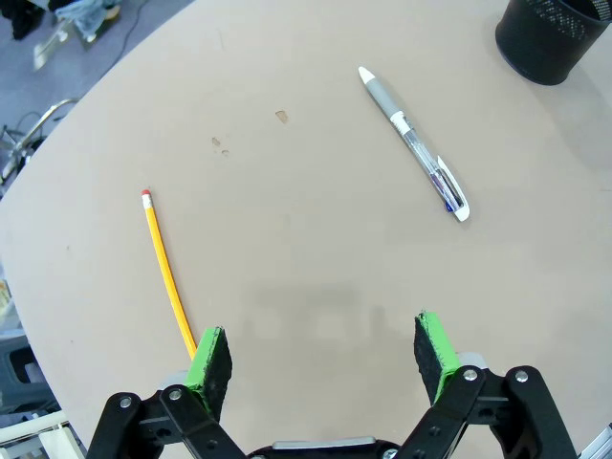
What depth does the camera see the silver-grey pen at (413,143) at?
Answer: 24.1 cm.
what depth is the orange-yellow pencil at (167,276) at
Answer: 26.2 cm.
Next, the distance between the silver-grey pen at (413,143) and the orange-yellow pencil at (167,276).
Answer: 21.8 cm.
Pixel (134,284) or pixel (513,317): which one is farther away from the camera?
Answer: Pixel (134,284).
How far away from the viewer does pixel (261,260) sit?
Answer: 25.7 cm.
